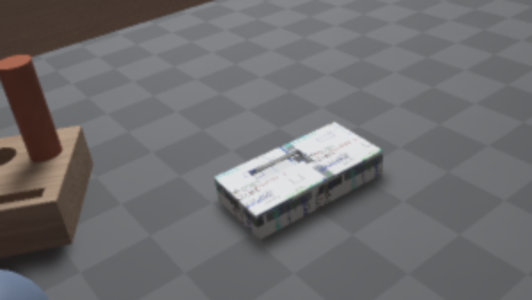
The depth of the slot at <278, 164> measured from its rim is 0.5 centimeters.
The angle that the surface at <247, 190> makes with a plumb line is 90 deg.
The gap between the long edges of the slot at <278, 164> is 1.6 centimeters.
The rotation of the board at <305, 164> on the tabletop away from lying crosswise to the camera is 32 deg.
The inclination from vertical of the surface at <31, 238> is 0 deg.
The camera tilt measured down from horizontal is 32 deg.
